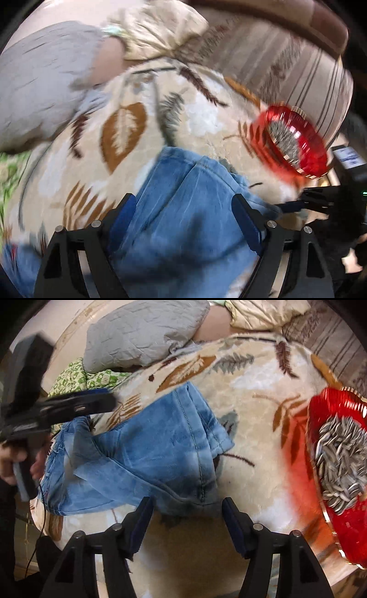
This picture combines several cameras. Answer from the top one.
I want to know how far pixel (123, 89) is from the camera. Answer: Approx. 34.5 cm
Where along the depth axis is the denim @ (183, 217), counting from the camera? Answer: Approx. 16.5 cm
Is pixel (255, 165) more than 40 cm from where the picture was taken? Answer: No
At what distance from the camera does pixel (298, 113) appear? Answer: Approx. 27.2 cm
